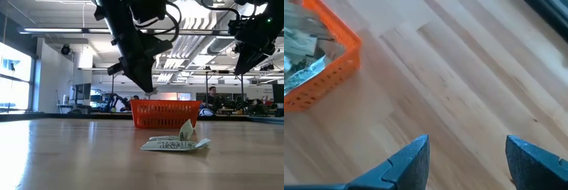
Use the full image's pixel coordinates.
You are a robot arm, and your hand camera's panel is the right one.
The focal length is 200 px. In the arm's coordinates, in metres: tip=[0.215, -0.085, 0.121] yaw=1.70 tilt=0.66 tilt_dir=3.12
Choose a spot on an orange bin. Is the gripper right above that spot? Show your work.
Orange bin: at (317, 85)
Where the gripper would land: (447, 156)
Gap right in the picture ≈ -0.141 m
Gap up in the picture ≈ 0.068 m
Picture right, in the arm's axes = (cos(yaw), sin(yaw)) = (cos(1.70), sin(1.70)) = (-0.129, 0.992)
Picture up, in the arm's axes = (-sin(yaw), cos(yaw)) = (-0.992, -0.129)
Move = gap right × picture right + gap up × picture up = -0.141 × (-0.129, 0.992) + 0.068 × (-0.992, -0.129) = (-0.049, -0.149) m
Target = tip + move = (0.215, -0.085) + (-0.049, -0.149) = (0.166, -0.234) m
Length of the move = √((-0.049)² + (-0.149)²) = 0.157 m
Lined up (within 0.02 m)? 0.157 ≥ 0.02, so no
